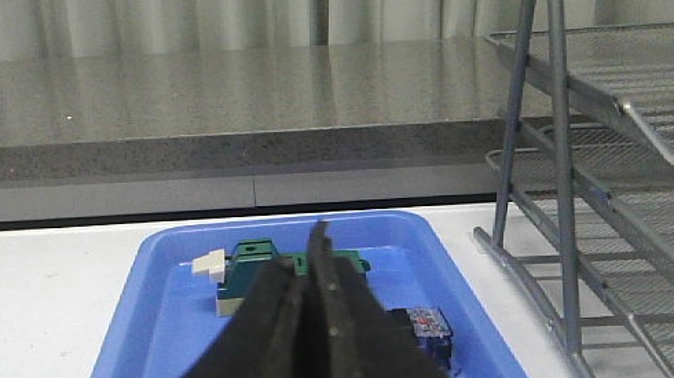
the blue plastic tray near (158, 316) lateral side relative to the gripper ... left
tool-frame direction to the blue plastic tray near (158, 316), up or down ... down
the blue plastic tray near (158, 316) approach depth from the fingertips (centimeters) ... 36.0
